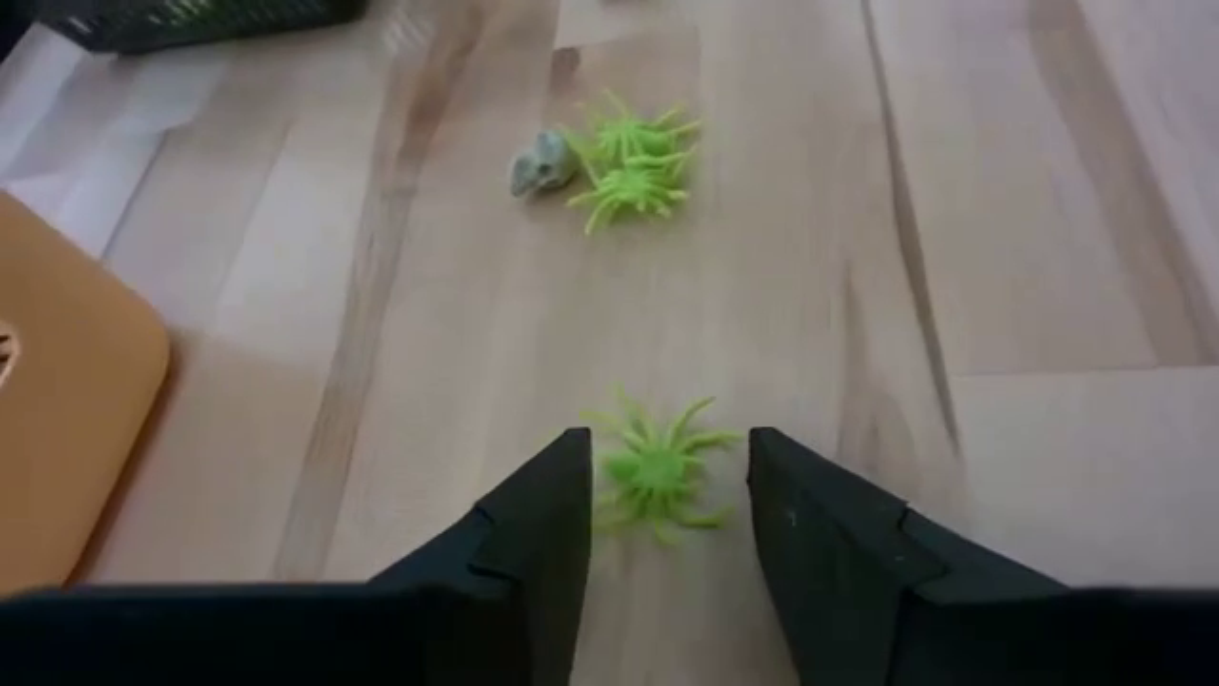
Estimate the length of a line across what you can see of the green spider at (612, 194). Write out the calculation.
Physical span ≈ 2.7 cm
Edge pixels: (568, 204), (680, 180)
Span in pixels = √((680 - 568)² + (204 - 180)²) = 115 px
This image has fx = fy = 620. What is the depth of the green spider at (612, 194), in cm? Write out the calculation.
Distance = focal length · physical span / span in pixels = 620 · 2.7 / 115 = 14.6 cm
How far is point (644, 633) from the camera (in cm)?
10.2
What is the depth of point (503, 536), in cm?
6.7
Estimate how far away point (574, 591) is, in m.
0.086
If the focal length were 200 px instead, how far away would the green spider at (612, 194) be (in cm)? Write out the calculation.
Distance = focal length · physical span / span in pixels = 200 · 2.7 / 115 = 4.7 cm
